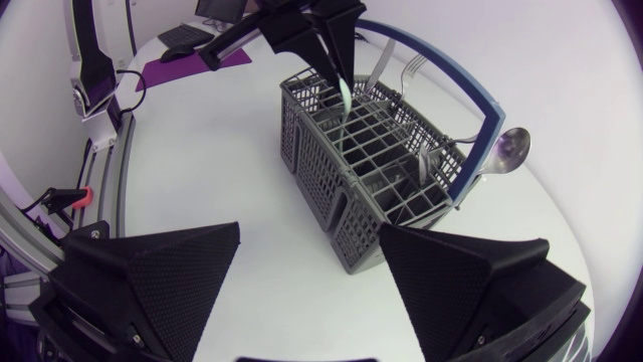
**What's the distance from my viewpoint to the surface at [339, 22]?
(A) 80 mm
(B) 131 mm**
(B)

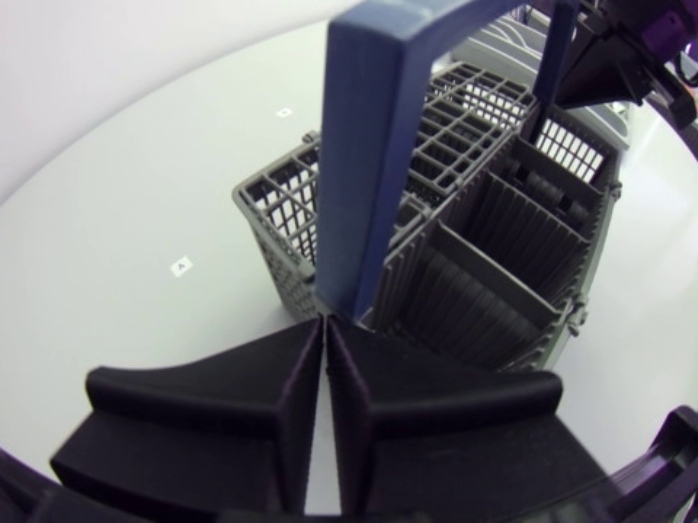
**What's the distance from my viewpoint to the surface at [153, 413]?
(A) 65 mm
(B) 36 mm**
(B)

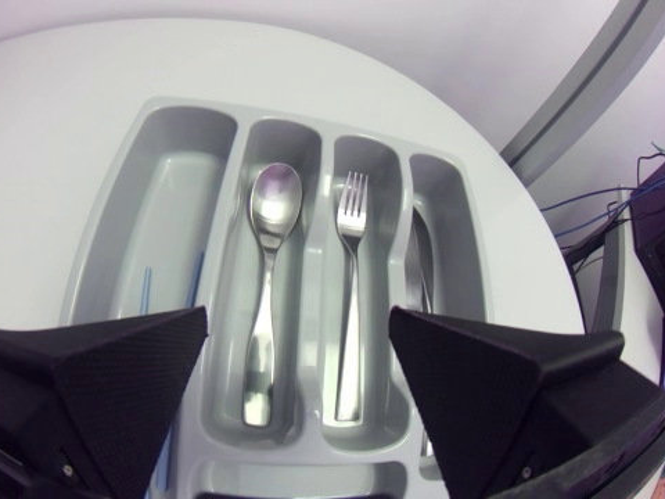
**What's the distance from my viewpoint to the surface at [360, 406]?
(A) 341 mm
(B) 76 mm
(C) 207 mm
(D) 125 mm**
(C)

